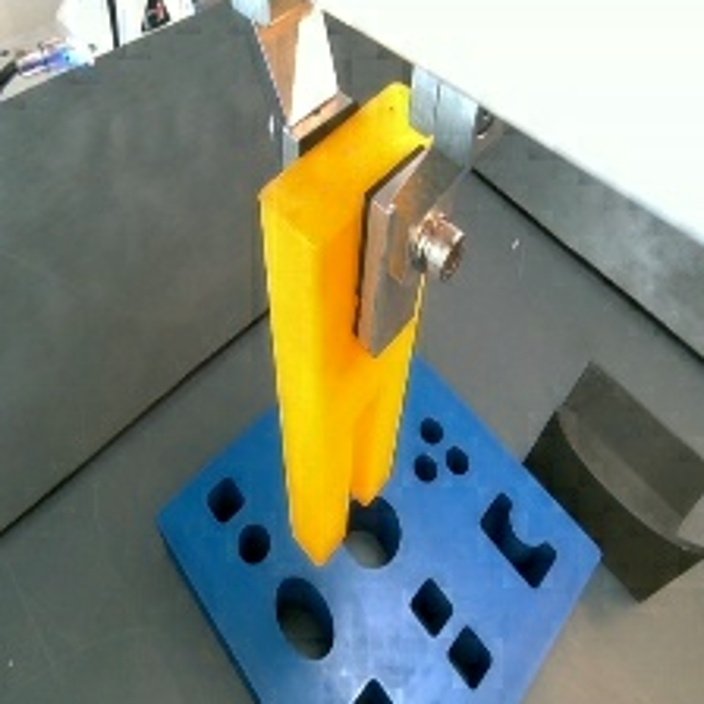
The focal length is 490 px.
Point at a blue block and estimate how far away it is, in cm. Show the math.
Location: (403, 658)
Edges: (258, 699), (514, 461)
Apparent size = √((514 − 258)² + (699 − 461)²) = 350 px
True size ≈ 22.7 cm
Distance = focal length × true size / apparent size = 490 × 22.7 / 350 = 31.8 cm
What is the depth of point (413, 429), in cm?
38.8
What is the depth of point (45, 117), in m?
0.325
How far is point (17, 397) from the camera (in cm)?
35.8
